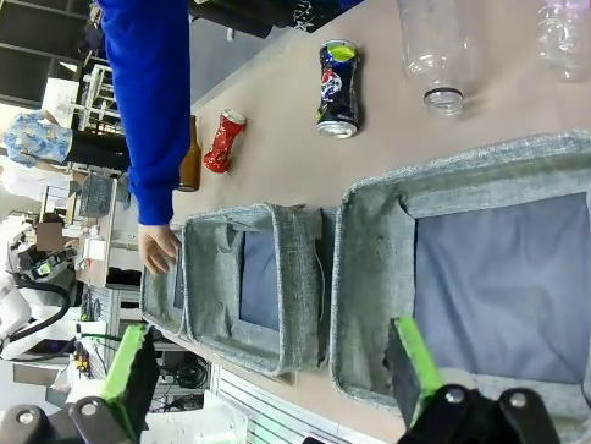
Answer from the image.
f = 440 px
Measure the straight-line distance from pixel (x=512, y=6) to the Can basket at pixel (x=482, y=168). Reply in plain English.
Going straight from pixel (x=512, y=6) to the Can basket at pixel (x=482, y=168) covers 19.5 centimetres.

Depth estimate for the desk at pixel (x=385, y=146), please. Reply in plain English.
The desk at pixel (x=385, y=146) lies at roughly 53.9 centimetres from the camera.

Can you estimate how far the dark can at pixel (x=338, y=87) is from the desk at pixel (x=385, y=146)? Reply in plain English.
A string stretched from the desk at pixel (x=385, y=146) to the dark can at pixel (x=338, y=87) would measure 10.2 centimetres.

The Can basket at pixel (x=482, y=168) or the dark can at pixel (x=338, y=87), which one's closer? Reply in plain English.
Of the dark can at pixel (x=338, y=87) and the Can basket at pixel (x=482, y=168), nearest the camera position is the Can basket.

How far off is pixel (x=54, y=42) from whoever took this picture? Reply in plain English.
Pixel (x=54, y=42) is at a depth of 552.9 centimetres.

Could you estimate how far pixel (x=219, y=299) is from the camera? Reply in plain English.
In camera coordinates, pixel (x=219, y=299) has a depth of 78.2 centimetres.

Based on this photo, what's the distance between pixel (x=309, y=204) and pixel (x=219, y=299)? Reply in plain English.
Straight-line distance, pixel (x=309, y=204) to pixel (x=219, y=299): 26.1 centimetres.

